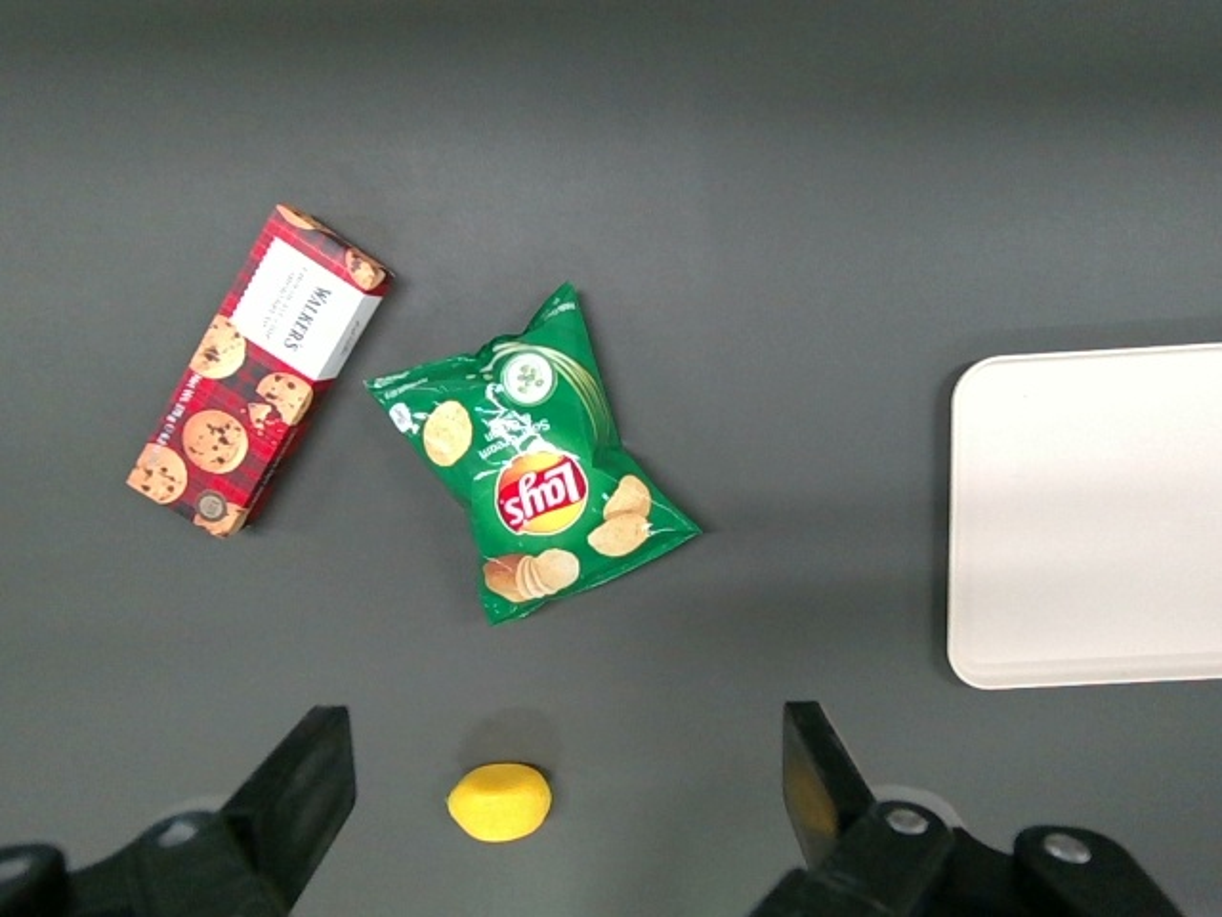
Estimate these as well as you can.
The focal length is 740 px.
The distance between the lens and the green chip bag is 50 centimeters.
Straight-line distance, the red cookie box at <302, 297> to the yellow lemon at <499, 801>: 39 centimeters.
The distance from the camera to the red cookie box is 48 centimeters.
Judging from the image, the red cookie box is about 22 centimeters long.
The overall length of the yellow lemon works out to 8 centimeters.
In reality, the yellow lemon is 6 centimeters wide.
